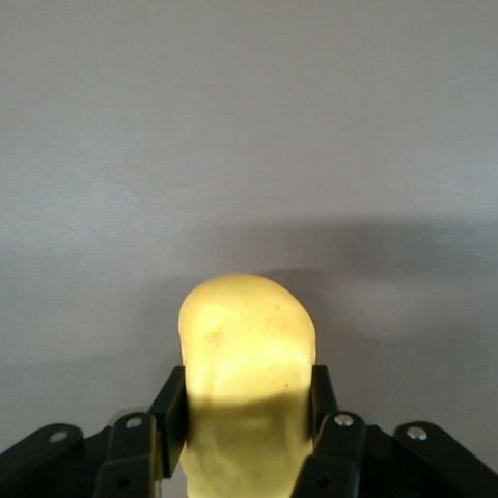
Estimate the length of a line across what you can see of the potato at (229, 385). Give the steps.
Actual size: about 4.3 cm
Endpoints: (186, 385), (310, 385)
Size in the image = 310 - 186 = 124 px
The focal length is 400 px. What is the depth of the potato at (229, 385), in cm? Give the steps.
Depth = focal length * actual size / size in the image = 400 * 4.3 / 124 = 13.9 cm
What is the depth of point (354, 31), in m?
0.198
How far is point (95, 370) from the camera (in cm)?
20.0
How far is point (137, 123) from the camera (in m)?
0.197
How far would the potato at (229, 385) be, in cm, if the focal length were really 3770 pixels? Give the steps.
Depth = focal length * actual size / size in the image = 3770 * 4.3 / 124 = 130.7 cm
